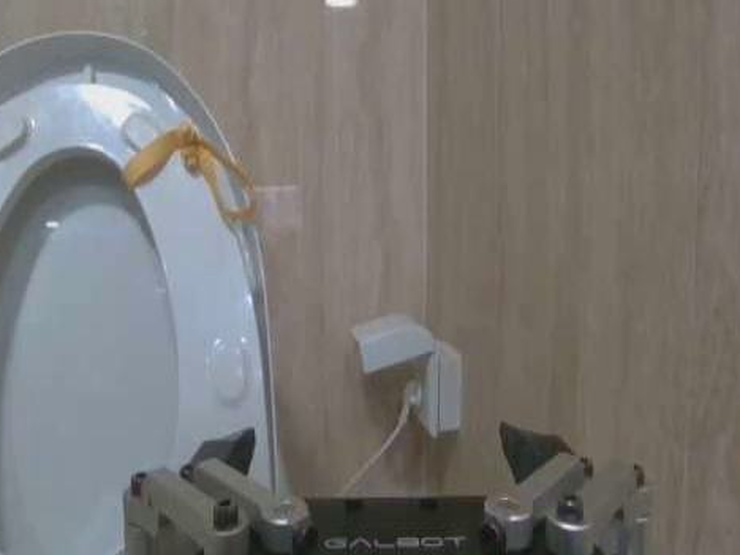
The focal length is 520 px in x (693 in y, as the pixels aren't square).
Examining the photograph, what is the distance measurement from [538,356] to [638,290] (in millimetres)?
160

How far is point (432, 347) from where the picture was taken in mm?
742

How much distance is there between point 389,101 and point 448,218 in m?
0.18

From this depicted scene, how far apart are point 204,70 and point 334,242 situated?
0.940ft

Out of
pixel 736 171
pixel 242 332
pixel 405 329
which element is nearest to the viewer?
pixel 736 171

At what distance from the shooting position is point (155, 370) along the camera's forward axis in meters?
0.54

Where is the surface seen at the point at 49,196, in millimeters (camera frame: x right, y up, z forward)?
(-331, 63, 522)

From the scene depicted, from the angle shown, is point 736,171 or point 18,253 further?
point 18,253

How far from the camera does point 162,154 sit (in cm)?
51.9

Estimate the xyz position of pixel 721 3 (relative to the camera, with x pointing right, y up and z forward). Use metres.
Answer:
(0.245, 0.143, 0.363)

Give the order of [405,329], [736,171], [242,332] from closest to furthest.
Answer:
[736,171] < [242,332] < [405,329]

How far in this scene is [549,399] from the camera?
0.56 meters

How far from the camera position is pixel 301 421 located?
81.3cm

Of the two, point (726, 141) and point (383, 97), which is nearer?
point (726, 141)

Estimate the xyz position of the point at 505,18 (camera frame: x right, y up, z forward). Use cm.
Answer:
(17.2, 24.9, 66.3)

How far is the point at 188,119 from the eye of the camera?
54.7cm

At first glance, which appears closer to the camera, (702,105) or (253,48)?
(702,105)

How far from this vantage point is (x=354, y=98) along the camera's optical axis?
85.8 centimetres

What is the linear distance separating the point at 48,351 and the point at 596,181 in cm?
55.7

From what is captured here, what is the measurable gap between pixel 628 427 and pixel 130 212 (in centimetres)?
51.3

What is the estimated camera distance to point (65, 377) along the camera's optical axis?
0.52 metres

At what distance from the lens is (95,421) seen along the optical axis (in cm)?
51.8

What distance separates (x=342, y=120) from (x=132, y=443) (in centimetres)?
50.2
